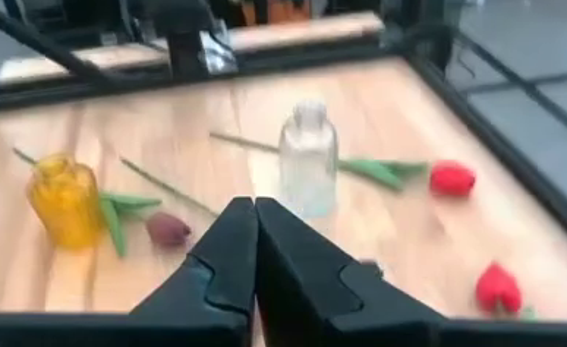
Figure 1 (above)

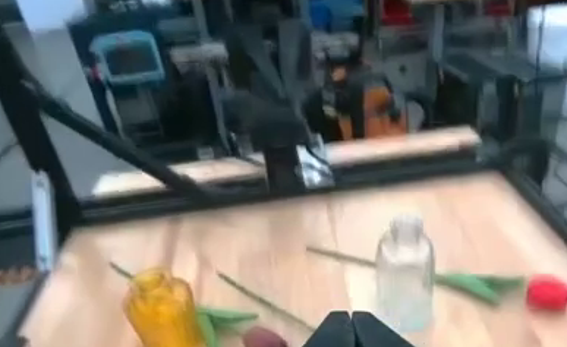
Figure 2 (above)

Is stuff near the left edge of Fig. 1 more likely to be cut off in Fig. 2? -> No.
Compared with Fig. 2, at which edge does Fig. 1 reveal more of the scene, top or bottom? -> Bottom.
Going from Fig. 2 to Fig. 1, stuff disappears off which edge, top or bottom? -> Top.
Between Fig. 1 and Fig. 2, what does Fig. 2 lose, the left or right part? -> Right.
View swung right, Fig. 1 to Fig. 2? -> No.
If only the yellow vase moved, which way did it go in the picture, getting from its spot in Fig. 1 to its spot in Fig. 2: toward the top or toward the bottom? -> Toward the bottom.
